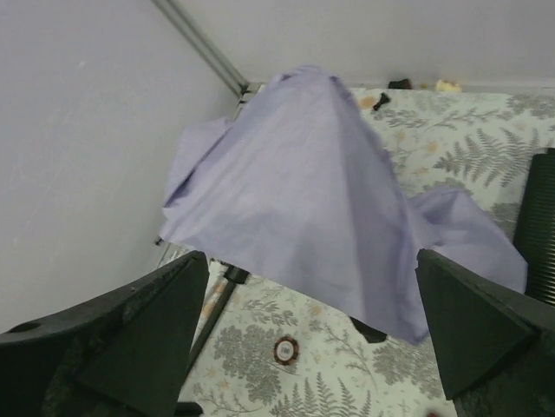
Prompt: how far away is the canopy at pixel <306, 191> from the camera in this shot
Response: I'd estimate 0.236 m.

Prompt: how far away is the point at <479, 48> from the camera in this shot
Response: I'd estimate 0.517 m.

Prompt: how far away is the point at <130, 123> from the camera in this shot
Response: I'd estimate 0.731 m.

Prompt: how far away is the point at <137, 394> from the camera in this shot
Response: I'd estimate 0.096 m.

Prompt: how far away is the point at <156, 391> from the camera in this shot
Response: I'd estimate 0.107 m.

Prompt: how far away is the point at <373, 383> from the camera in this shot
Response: I'd estimate 0.459 m.

